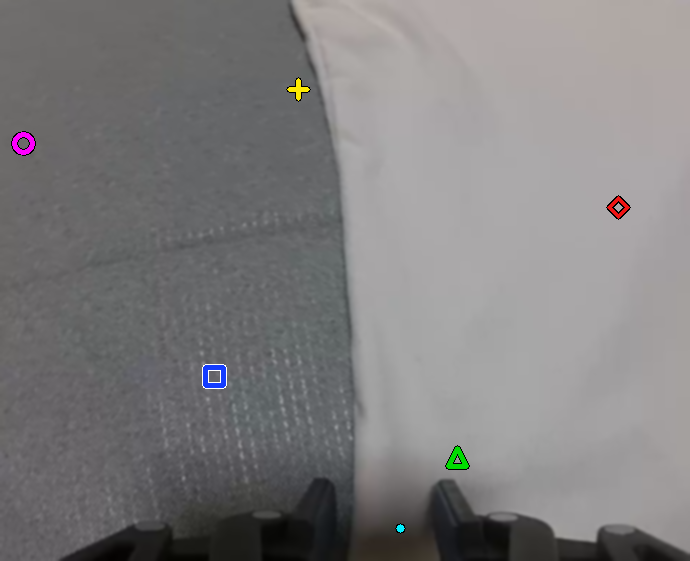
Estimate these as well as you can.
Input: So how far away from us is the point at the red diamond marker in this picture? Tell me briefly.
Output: Its depth is about 20.4 centimetres.
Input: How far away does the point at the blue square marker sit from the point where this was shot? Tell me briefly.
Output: It's about 17.9 centimetres away.
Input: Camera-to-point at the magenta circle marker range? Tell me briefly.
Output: I'd say 20.6 centimetres.
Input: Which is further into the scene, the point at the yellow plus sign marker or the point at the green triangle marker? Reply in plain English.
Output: The point at the yellow plus sign marker, by depth.
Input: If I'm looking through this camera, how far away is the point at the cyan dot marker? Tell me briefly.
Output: About 15.9 centimetres.
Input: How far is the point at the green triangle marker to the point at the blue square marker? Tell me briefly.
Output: Looks like 8.7 centimetres.
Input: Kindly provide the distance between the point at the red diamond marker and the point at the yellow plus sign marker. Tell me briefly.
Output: roughly 14.4 centimetres
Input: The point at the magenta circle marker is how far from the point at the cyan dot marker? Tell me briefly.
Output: They're about 22.4 centimetres apart.
